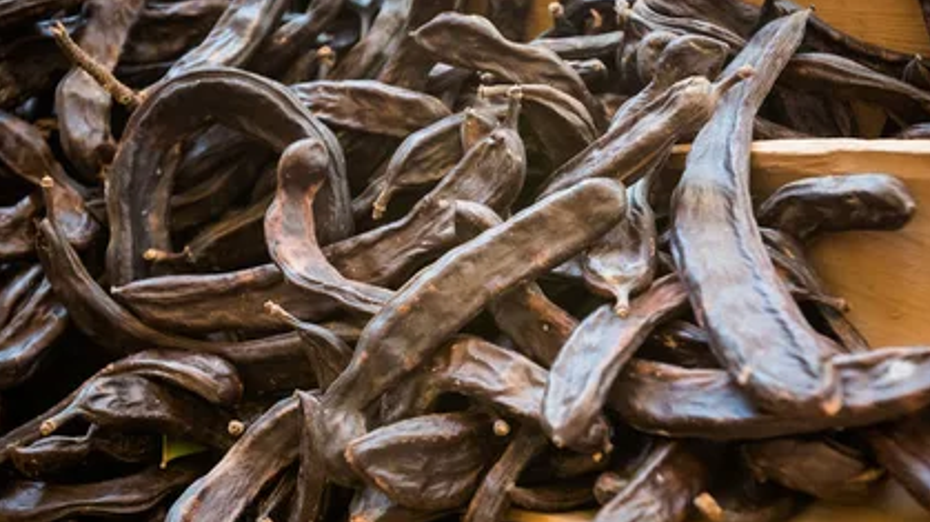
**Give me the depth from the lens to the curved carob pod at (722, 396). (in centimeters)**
50.0 cm

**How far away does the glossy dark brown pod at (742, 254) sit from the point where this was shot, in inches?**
20.6 in

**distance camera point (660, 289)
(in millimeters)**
537 mm

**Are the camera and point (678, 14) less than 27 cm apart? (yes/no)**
no

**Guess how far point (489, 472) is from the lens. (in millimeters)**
537 mm

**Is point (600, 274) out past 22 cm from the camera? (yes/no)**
yes

